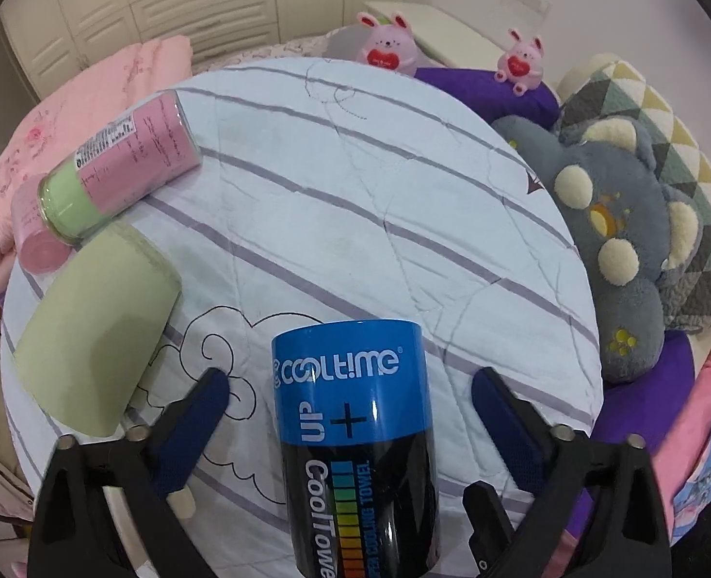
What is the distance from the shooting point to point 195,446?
0.076 metres

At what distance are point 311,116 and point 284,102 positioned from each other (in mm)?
37

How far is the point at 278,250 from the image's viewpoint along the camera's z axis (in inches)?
6.98

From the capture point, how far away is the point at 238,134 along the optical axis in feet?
0.699

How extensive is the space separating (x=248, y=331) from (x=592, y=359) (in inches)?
9.25

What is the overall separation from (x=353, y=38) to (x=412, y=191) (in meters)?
1.077

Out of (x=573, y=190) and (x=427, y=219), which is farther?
(x=573, y=190)

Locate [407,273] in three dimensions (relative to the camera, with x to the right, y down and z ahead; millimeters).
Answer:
(31, -9, 176)

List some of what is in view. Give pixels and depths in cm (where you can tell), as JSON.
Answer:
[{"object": "pink-and-green canister", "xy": [122, 160], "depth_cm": 14.2}, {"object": "grey plush toy", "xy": [617, 238]}, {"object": "pale green paper cup", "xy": [93, 325], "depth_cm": 9.9}]

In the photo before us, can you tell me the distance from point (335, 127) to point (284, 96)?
0.072 meters

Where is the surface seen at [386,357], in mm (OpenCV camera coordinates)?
(11, 23, 99)

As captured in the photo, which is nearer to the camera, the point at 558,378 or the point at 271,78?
the point at 558,378

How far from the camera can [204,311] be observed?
0.161 meters

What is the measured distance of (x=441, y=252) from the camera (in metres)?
0.182

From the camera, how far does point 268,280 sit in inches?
6.70

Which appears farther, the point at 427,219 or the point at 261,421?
the point at 427,219

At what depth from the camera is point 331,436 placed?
8.9 cm

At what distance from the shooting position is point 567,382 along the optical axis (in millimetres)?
154
